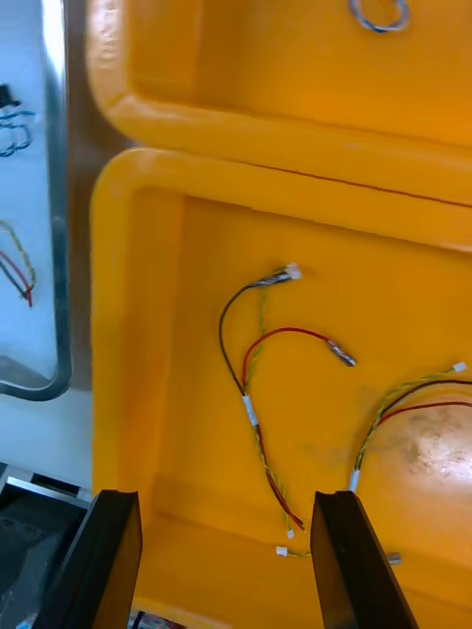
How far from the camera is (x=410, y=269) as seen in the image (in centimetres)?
20.3

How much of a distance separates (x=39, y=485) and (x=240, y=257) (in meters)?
0.291

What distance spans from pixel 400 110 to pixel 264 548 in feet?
1.033

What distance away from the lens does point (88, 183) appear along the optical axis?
0.225 meters

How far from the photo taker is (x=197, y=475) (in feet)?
0.968

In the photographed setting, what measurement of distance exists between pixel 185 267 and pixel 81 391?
5.44 inches

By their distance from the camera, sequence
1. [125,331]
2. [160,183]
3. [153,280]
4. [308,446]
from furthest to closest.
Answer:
[308,446]
[153,280]
[125,331]
[160,183]

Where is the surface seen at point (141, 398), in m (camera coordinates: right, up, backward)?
(-0.051, -0.050, -0.228)

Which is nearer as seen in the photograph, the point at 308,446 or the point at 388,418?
the point at 388,418

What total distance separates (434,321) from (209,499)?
211 millimetres

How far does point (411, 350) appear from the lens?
22.0 cm

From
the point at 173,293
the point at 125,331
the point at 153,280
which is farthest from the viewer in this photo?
the point at 173,293

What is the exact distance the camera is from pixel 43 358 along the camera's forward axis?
26.9cm

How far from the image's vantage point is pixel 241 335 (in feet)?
0.783

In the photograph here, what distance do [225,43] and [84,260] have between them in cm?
14.5

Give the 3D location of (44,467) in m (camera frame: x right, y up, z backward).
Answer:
(-0.162, -0.136, -0.341)

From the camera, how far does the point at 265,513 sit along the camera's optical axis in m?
0.296

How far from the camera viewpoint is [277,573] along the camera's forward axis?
0.966 feet

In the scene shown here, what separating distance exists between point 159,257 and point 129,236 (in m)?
0.043

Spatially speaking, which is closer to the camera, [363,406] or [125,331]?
[125,331]

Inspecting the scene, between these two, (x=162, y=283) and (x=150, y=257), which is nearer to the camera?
(x=150, y=257)

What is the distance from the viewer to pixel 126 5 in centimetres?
12.7

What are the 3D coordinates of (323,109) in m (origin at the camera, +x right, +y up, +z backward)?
(0.045, 0.097, -0.182)
